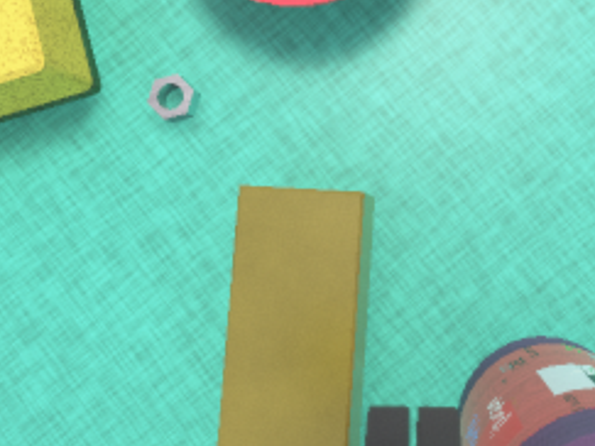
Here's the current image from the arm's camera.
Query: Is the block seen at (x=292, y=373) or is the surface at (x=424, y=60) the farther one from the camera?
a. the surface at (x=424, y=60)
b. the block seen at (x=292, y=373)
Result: a.
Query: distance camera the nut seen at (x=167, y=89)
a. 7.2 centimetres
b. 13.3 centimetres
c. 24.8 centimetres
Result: c.
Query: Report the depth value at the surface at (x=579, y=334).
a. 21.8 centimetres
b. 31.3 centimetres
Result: a.
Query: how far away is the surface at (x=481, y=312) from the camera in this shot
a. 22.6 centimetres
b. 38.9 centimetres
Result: a.
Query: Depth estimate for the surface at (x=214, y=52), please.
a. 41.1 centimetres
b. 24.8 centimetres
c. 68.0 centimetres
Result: b.
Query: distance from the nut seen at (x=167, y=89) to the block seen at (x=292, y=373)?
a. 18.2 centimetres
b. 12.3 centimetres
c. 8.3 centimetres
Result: b.
